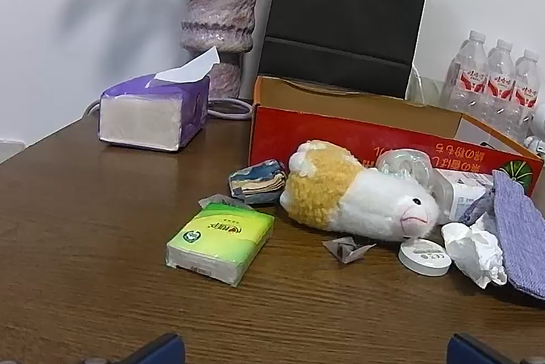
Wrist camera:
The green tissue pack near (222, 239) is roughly 5.1 cm across.
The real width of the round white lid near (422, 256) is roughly 3.9 cm.
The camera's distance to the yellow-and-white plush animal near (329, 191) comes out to 29.3 cm.
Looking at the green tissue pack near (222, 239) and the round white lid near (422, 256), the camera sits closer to the green tissue pack.
